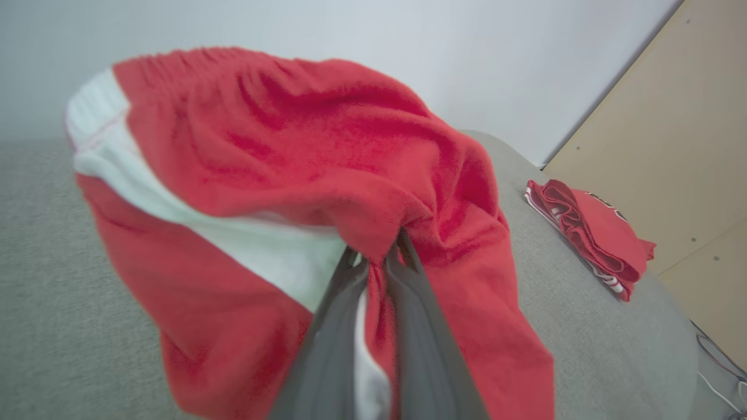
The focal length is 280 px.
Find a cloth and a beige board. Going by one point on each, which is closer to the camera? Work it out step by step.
Cloth: at (592, 223), depth ≈ 33.9 cm
Beige board: at (657, 143), depth ≈ 82.4 cm
Comparison: 33.9 < 82.4
Closer to the camera: cloth
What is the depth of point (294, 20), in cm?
38.6
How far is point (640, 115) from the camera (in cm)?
87.1
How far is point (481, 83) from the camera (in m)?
0.672
